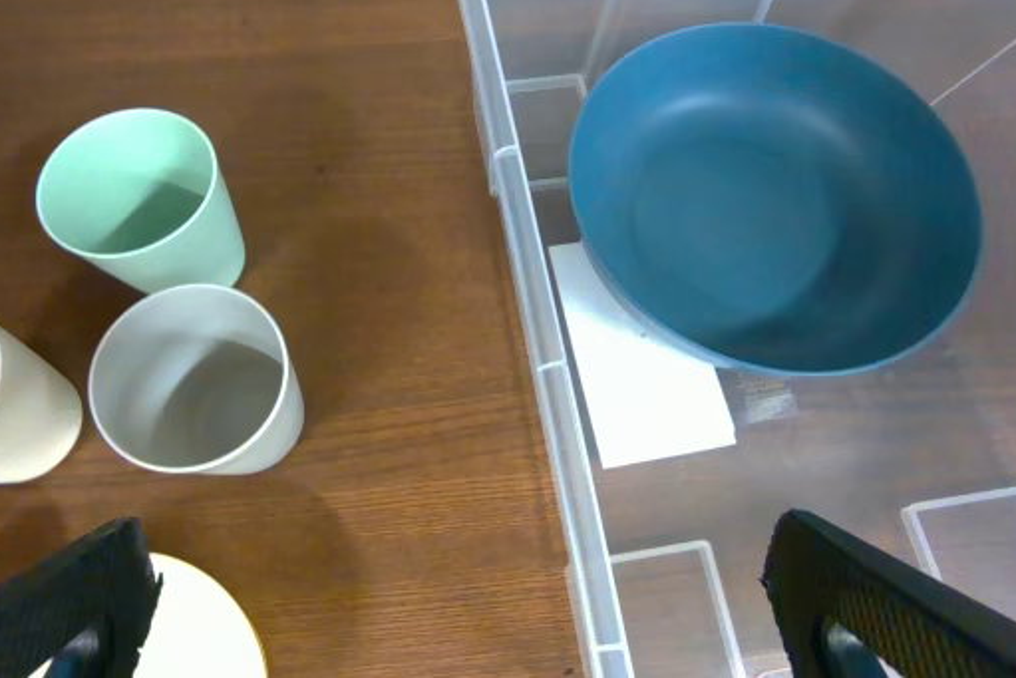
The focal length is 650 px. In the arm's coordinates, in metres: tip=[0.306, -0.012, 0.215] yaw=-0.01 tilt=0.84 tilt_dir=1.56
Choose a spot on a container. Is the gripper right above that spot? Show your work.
Container: pixel (971, 420)
Where the gripper would land: (459, 574)
Gap right in the image ≈ 0.269 m
Gap up in the image ≈ 0.077 m
Image right, in the arm's axes = (cos(yaw), sin(yaw)) = (cos(-0.01), sin(-0.01)) = (1.000, -0.010)
Image up, in the arm's axes = (-sin(yaw), cos(yaw)) = (0.010, 1.000)
Move = gap right × image right + gap up × image up = 0.269 × (1.000, -0.010) + 0.077 × (0.010, 1.000) = (0.270, 0.074) m
Goal = tip + move = (0.306, -0.012) + (0.270, 0.074) = (0.576, 0.062) m
Length of the move = √(0.270² + 0.074²) = 0.280 m
Lined up (within 0.02 m)? 0.280 ≥ 0.02, so no
